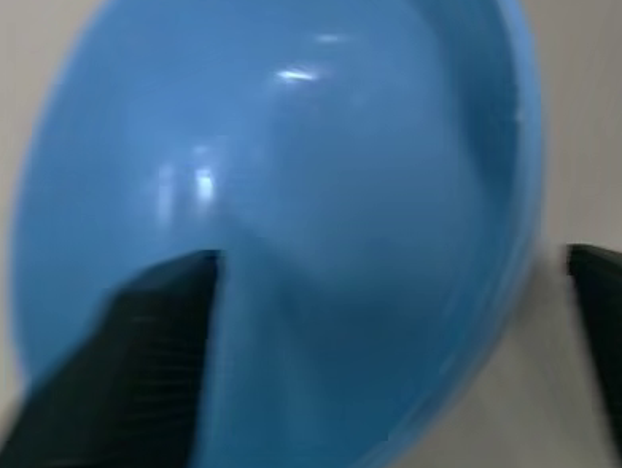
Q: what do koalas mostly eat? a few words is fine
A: eucalyptus leaves
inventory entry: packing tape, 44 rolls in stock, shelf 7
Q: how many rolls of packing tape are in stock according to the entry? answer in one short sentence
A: there are 44 rolls of packing tape in stock.
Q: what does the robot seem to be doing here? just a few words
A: picking up or placing a bowl
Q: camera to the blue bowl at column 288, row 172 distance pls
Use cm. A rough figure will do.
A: 18cm.
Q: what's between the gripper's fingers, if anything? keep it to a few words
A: the rim of a blue bowl
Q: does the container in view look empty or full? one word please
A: empty
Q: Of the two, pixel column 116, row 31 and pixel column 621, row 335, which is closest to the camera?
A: Pixel column 621, row 335.
